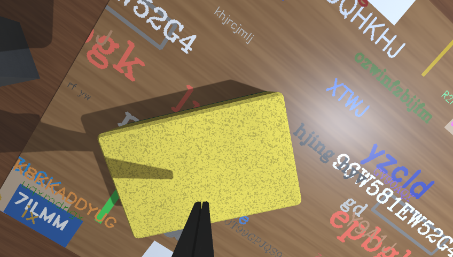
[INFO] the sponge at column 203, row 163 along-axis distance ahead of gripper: 3 cm
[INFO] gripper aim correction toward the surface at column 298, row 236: right: 8 cm; down: 7 cm
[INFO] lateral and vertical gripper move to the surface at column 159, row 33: left: 3 cm; up: 9 cm
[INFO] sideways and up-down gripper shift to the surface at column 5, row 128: left: 16 cm; up: 2 cm
